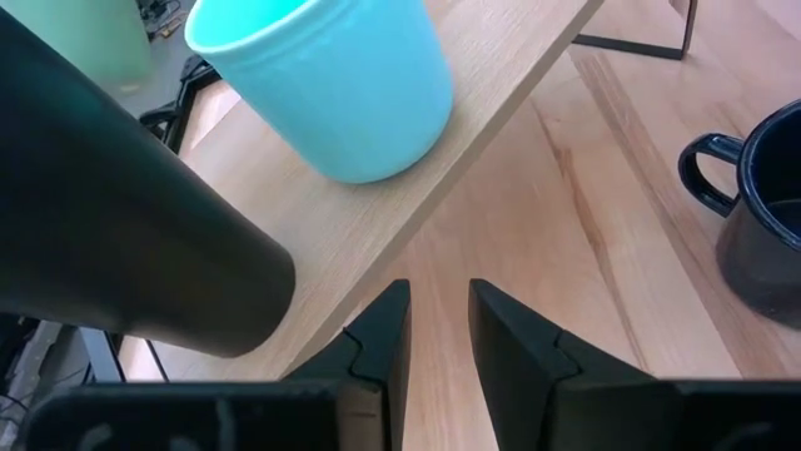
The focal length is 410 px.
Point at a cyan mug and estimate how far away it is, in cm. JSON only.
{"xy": [332, 63], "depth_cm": 13.3}
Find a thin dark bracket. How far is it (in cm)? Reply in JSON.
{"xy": [596, 41], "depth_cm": 38.3}
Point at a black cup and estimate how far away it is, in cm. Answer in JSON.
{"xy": [760, 236], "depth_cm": 18.2}
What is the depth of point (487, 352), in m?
0.089
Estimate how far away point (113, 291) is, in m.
0.129
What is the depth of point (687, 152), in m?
0.238
